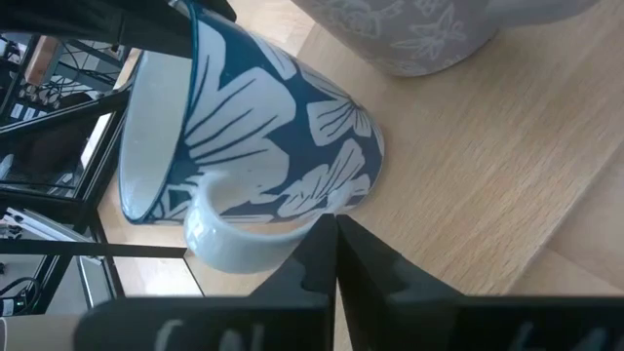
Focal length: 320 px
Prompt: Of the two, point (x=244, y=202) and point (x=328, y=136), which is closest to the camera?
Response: point (x=244, y=202)

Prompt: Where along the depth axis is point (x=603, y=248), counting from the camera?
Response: 14.3 centimetres

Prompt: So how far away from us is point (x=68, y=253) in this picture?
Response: 21.4 centimetres

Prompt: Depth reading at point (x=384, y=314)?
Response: 6.0 centimetres

